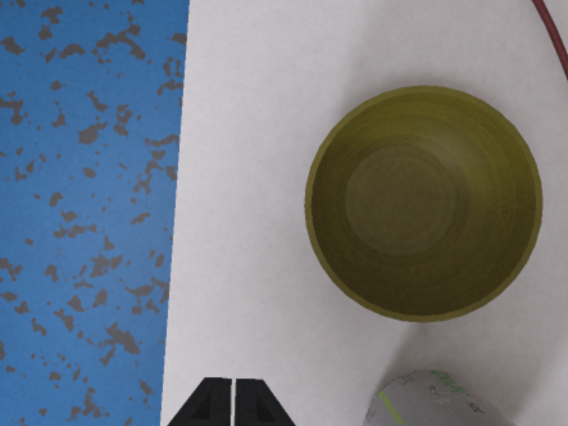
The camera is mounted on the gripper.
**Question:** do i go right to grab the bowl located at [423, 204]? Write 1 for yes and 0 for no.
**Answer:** 1

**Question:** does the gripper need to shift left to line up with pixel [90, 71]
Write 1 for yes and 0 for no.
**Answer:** 1

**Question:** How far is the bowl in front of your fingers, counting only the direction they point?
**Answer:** Roughly 182 mm.

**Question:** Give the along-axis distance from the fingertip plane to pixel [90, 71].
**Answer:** 218 mm from the fingertips.

